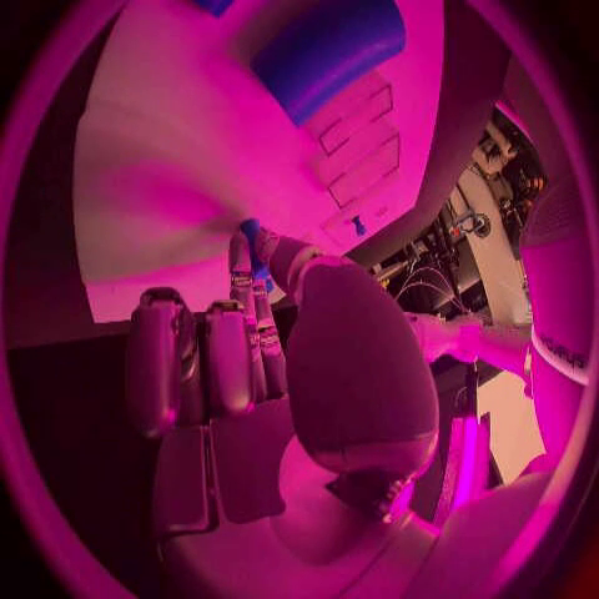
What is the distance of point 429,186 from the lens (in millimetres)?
228

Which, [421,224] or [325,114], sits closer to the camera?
[325,114]

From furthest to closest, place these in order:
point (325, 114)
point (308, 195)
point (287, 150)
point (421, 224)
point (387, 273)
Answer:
point (387, 273), point (421, 224), point (308, 195), point (287, 150), point (325, 114)

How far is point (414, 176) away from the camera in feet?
0.59

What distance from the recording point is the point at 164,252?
12.2 cm

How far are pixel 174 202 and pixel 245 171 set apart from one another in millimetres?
53

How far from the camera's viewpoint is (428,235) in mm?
572

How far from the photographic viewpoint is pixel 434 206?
33.6cm

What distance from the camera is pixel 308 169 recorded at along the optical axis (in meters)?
0.12

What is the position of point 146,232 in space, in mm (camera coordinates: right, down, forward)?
(-113, -40, 95)

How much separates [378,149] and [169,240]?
0.18m

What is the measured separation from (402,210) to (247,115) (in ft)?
1.01

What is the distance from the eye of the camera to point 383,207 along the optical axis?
227 millimetres

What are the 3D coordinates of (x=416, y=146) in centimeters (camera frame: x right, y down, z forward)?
(13.2, -13.4, 12.8)

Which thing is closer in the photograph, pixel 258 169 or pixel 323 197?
pixel 258 169

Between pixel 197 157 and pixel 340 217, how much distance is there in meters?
0.17

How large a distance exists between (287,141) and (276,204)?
5.2 centimetres

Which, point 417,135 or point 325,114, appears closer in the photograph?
point 325,114

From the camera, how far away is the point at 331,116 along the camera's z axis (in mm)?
82

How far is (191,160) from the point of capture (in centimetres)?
7.7

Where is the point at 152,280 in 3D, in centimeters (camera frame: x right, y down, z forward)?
(-14.9, -1.5, 13.9)

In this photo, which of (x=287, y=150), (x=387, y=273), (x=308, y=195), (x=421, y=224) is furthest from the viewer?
(x=387, y=273)
